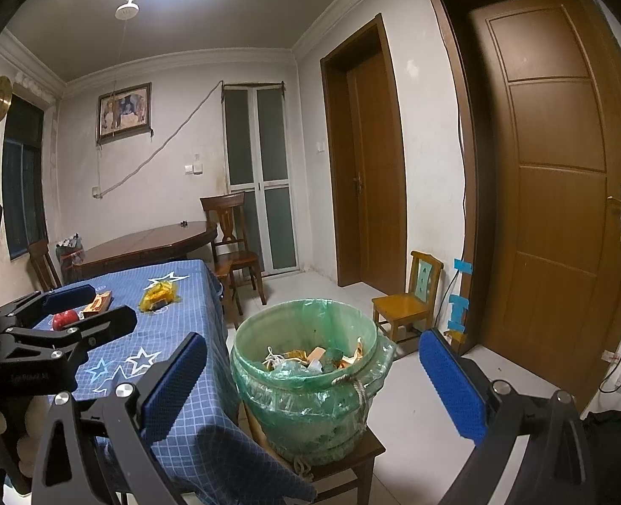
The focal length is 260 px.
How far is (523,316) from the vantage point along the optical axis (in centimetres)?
95.3

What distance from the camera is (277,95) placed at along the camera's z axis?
2.376 metres

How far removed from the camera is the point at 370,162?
194.7cm

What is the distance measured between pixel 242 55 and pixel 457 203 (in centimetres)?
248.1

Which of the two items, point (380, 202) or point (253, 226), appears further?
point (253, 226)

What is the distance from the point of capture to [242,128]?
232.6 cm

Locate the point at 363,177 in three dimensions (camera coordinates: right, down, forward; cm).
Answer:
(43.7, -62.5, 206.6)

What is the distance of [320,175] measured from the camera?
2323 mm

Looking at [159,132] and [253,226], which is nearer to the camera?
[159,132]

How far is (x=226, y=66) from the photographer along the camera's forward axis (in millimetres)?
2034

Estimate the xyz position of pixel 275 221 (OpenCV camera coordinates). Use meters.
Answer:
(-0.359, -0.320, 2.684)

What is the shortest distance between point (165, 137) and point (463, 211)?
2.431 metres

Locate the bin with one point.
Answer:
[307, 364]

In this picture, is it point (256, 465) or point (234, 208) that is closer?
point (256, 465)

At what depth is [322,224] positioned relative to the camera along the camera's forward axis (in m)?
2.487

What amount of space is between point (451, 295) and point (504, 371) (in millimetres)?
528

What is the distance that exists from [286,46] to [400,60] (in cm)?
164.7

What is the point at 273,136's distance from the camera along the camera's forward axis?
8.105 ft

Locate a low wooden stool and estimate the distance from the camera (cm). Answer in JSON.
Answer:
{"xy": [341, 462], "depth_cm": 37.4}
